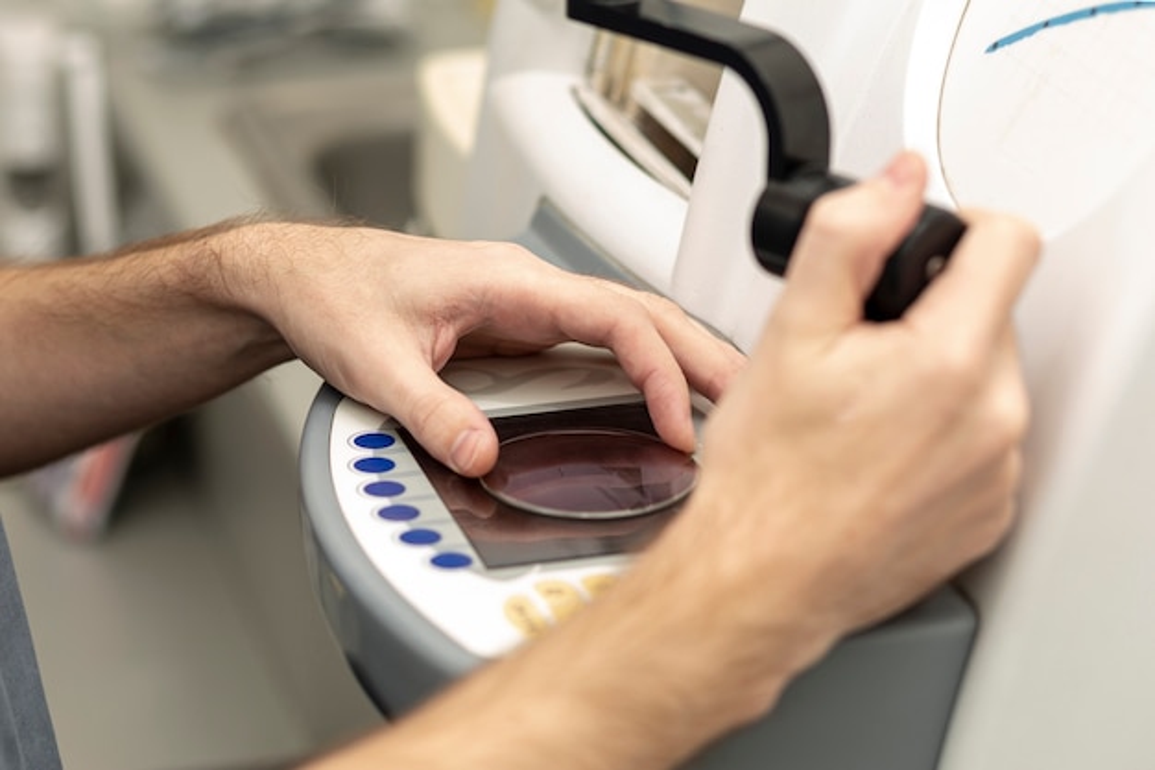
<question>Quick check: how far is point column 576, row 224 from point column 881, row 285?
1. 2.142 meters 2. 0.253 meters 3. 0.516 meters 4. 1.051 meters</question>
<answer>2.</answer>
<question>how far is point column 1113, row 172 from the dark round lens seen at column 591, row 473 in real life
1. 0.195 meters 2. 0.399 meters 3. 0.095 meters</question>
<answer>1.</answer>
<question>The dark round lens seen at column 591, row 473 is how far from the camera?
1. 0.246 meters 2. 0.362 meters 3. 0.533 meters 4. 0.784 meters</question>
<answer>4.</answer>
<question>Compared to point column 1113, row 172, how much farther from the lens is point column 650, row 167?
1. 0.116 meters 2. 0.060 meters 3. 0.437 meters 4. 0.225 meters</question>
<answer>4.</answer>
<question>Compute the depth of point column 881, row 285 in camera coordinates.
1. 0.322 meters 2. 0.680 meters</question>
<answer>2.</answer>
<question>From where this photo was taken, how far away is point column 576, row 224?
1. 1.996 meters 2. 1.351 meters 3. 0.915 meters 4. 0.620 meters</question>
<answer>3.</answer>
